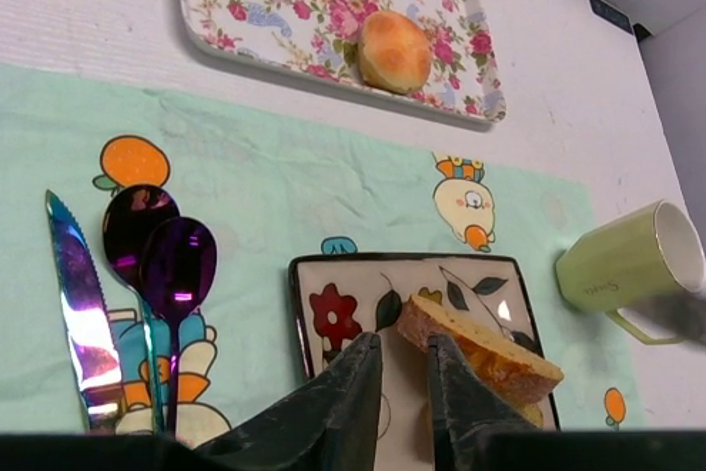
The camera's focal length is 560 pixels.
Q: Figure out the distance from the fingertips to the slice located at column 478, row 346. It may not be in the frame, in which case answer none.
A: 0.198 m.
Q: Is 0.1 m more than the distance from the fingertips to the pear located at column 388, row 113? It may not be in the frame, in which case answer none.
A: none
Q: Does the TCP fall short of the iridescent knife located at column 77, row 309 after 0.2 m along its heading? It may not be in the frame, in which case answer none.
A: no
